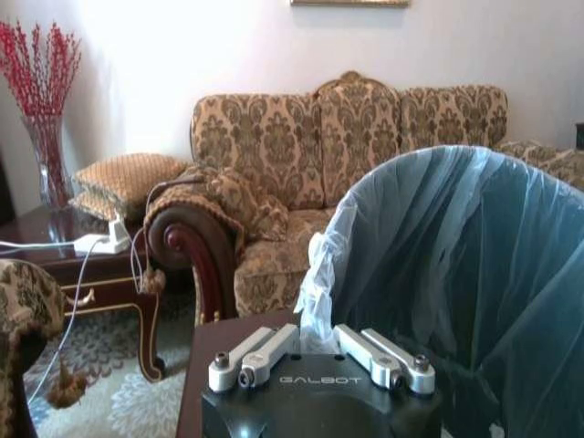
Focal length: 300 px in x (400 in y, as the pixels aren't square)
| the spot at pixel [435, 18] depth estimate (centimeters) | 206.7 |
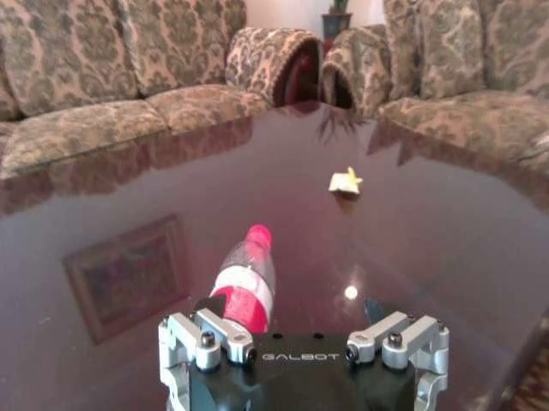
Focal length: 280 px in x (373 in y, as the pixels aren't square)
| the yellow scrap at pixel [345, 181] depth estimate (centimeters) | 57.9 |
